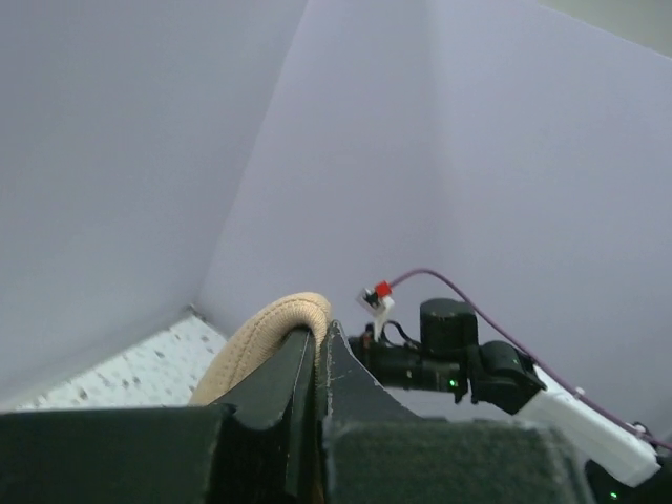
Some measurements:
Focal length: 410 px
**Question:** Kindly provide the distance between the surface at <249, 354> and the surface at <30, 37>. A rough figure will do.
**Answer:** 20 in.

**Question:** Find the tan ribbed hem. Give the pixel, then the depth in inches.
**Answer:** <257, 341>, 5 in

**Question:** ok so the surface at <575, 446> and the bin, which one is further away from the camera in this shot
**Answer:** Can't see any bin.

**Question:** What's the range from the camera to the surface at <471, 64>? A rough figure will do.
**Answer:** 30 in.

